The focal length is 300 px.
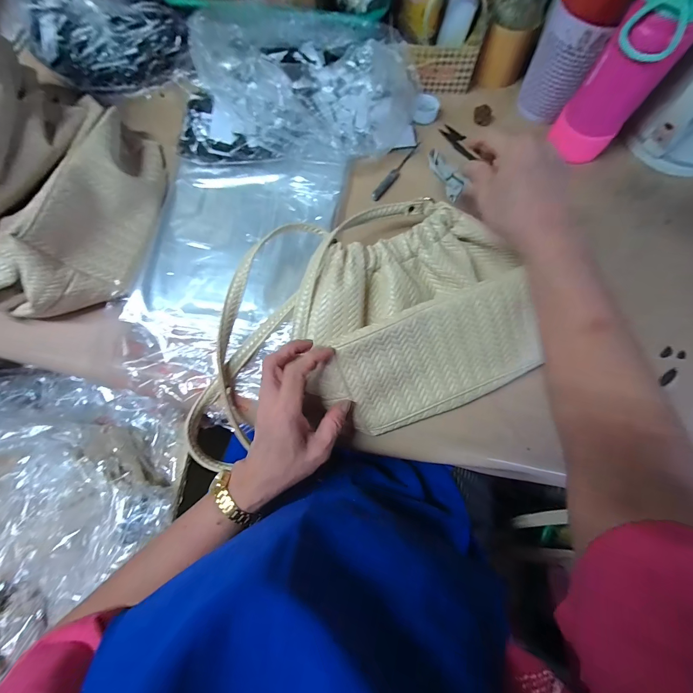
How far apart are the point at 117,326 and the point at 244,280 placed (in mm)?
180

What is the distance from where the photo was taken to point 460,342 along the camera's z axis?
0.331m

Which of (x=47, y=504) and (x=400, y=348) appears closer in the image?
(x=400, y=348)

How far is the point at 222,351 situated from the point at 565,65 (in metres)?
0.569

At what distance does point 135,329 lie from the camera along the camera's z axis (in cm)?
39.4

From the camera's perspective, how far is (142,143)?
18.43 inches

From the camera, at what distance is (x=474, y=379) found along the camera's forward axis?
342mm

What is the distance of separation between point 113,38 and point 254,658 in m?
0.761

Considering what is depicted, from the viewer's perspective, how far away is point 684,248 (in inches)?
15.70

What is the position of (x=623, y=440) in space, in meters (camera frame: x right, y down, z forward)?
(0.199, 0.068, 0.219)

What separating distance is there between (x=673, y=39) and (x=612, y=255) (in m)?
0.211

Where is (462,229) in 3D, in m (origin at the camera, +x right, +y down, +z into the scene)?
(0.138, -0.140, 0.363)

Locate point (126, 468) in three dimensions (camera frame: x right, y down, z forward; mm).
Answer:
(-368, 203, 509)

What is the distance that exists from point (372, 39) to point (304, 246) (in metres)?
0.315

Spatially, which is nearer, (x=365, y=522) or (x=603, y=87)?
(x=365, y=522)

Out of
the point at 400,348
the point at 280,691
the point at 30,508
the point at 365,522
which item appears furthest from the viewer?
the point at 30,508

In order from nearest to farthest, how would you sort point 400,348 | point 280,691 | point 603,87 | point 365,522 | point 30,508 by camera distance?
point 280,691 < point 365,522 < point 400,348 < point 603,87 < point 30,508

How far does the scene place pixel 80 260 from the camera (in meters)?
0.366

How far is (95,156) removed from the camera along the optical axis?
14.55 inches

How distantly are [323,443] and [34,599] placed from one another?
519 millimetres

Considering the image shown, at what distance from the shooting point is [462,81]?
475 millimetres

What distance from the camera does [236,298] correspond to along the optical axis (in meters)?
0.351

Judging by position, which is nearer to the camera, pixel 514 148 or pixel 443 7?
pixel 514 148
